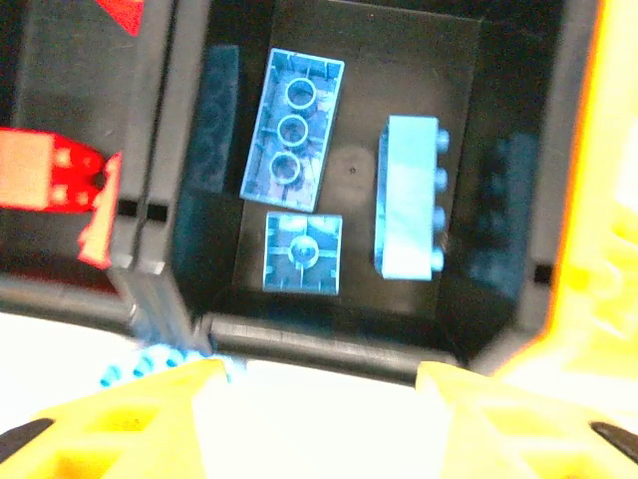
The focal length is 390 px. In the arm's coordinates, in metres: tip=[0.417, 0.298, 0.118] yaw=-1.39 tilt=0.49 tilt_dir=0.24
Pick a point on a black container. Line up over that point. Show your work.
Black container: at (473, 64)
Spot straight below the gripper: (326, 331)
Error right in the picture ≈ 0.067 m
Error up in the picture ≈ 0.118 m
Picture right, in the arm's axes = (cos(yaw), sin(yaw)) = (cos(-1.39), sin(-1.39)) = (0.180, -0.984)
Picture up, in the arm's axes = (-sin(yaw), cos(yaw)) = (0.984, 0.180)
Move = error right * picture right + error up * picture up = 0.067 * (0.180, -0.984) + 0.118 * (0.984, 0.180) = (0.128, -0.045) m
Goal = tip + move = (0.417, 0.298) + (0.128, -0.045) = (0.545, 0.253) m
Distance to move = sqrt(0.128^2 + (-0.045)^2) = 0.136 m
Lined up already (within 0.02 m)? 0.136 >= 0.02, so no
